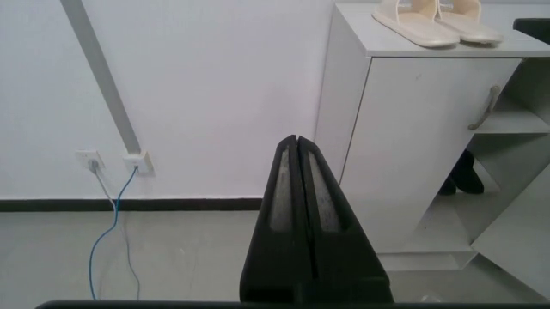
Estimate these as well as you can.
the surface at <472, 101> depth value (cm): 43.1
the surface at <47, 177> distance from lens (cm): 81.9
sensor-to-surface at <58, 116> distance (cm): 68.4
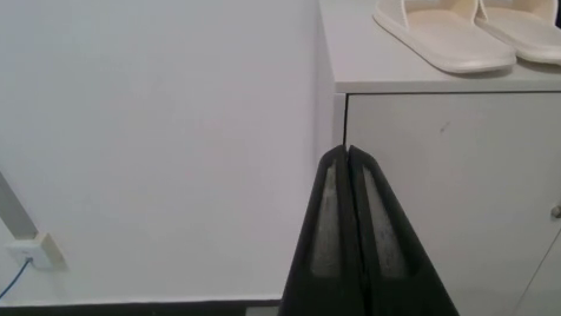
the surface at <516, 165> depth value (cm): 29.2
the surface at <509, 117> distance from lens (cm): 26.7
sensor-to-surface at <355, 124> distance (cm): 26.9
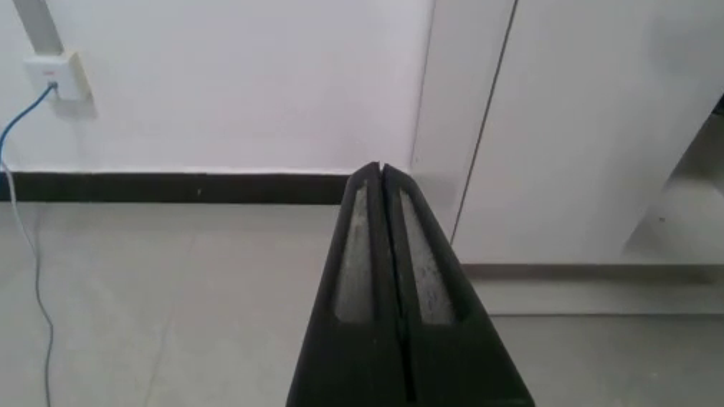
the surface at <389, 103> depth value (cm): 67.1
the surface at <505, 17> distance from lens (cm): 36.7
sensor-to-surface at <247, 85> distance (cm): 63.6
